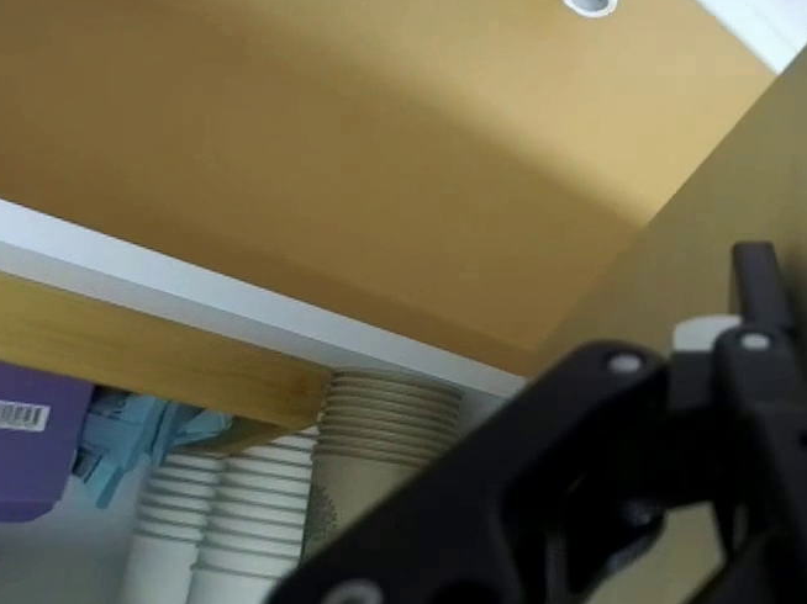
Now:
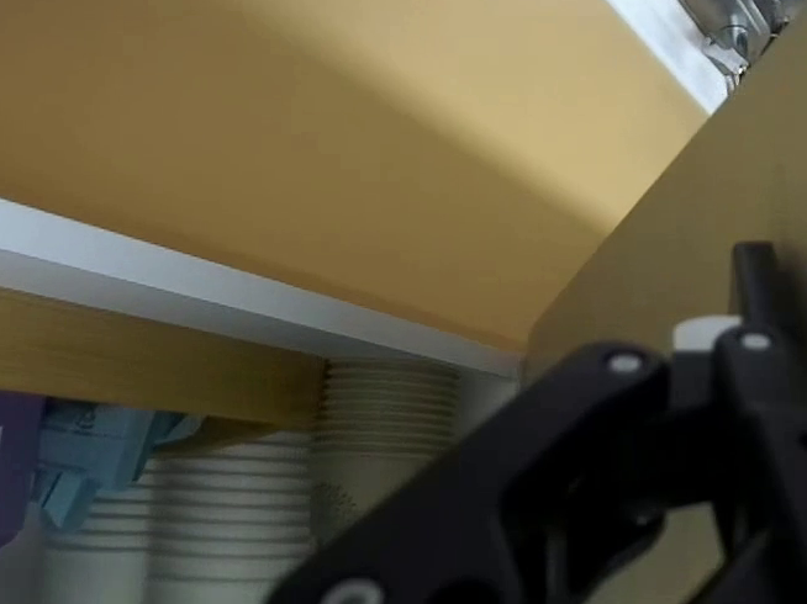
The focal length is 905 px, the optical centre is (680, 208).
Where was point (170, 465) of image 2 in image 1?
[224, 464]
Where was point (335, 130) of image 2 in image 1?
[456, 179]
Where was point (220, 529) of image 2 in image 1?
[253, 526]
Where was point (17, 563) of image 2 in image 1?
[108, 545]
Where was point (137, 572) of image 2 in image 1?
[187, 562]
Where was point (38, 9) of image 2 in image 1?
[183, 69]
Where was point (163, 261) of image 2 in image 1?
[102, 246]
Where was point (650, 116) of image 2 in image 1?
out of view
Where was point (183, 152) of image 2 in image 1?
[304, 194]
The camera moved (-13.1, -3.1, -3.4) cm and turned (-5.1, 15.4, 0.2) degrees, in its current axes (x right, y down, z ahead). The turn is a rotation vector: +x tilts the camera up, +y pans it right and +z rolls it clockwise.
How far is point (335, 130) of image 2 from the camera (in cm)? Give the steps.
In image 1: (456, 179)
Lens distortion: small
Corrected for the turn = (456, 179) rotated by (5.1, -15.4, -0.2) degrees = (169, 91)
Disparity in x = 169 - 335 = -166 px
Pixels from centre = 169 - 680 = -511 px
Depth = (focal length * move right - pixels from centre * move ahead) / disparity = (905 * (-13.1) - (-511) * (-3.4)) / (-166) = (-11855.5 - 1737.4) / (-166) = -13592.9 / (-166) = 81.9 cm
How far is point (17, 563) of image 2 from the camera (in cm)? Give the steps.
In image 1: (108, 545)
Lens distortion: small
Corrected for the turn = (108, 545) rotated by (5.1, -15.4, -0.2) degrees = (-282, 529)
Disparity in x = -282 - 17 = -299 px
Pixels from centre = -282 - 680 = -962 px
Depth = (focal length * move right - pixels from centre * move ahead) / disparity = (905 * (-13.1) - (-962) * (-3.4)) / (-299) = (-11855.5 - 3270.8) / (-299) = -15126.3 / (-299) = 50.6 cm
